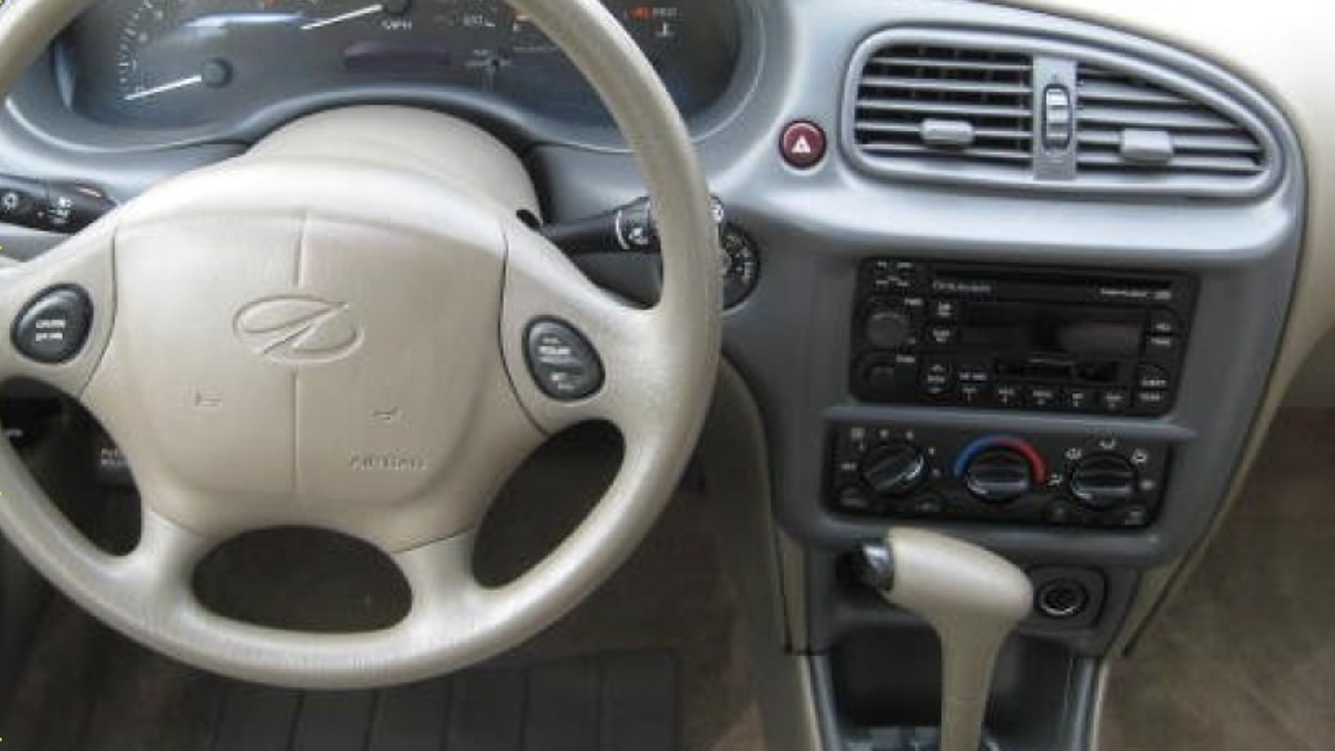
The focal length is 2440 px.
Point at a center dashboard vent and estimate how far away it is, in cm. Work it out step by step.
Pixel: (1050, 115)
Edge pixels: (848, 92), (1275, 146)
Span in pixels = sqrt((1275 - 848)^2 + (146 - 92)^2) = 430 px
Real span ≈ 23.5 cm
Depth = focal length * real span / span in pixels = 2440 * 23.5 / 430 = 133.3 cm
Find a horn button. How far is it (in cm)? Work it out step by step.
Pixel: (314, 363)
Edge pixels: (105, 356), (505, 373)
Span in pixels = sqrt((505 - 105)^2 + (373 - 356)^2) = 400 px
Real span ≈ 19.8 cm
Depth = focal length * real span / span in pixels = 2440 * 19.8 / 400 = 120.8 cm
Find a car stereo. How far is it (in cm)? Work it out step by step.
Pixel: (1020, 335)
Edge pixels: (855, 332), (1181, 343)
Span in pixels = sqrt((1181 - 855)^2 + (343 - 332)^2) = 326 px
Real span ≈ 18.4 cm
Depth = focal length * real span / span in pixels = 2440 * 18.4 / 326 = 137.7 cm
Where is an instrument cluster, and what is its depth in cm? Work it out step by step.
Pixel: (384, 28)
Edge pixels: (58, 53), (732, 4)
Span in pixels = sqrt((732 - 58)^2 + (53 - 4)^2) = 676 px
Real span ≈ 40.5 cm
Depth = focal length * real span / span in pixels = 2440 * 40.5 / 676 = 146.2 cm
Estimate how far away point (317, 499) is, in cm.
124.7
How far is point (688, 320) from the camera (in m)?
1.18
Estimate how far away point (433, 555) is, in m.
1.26
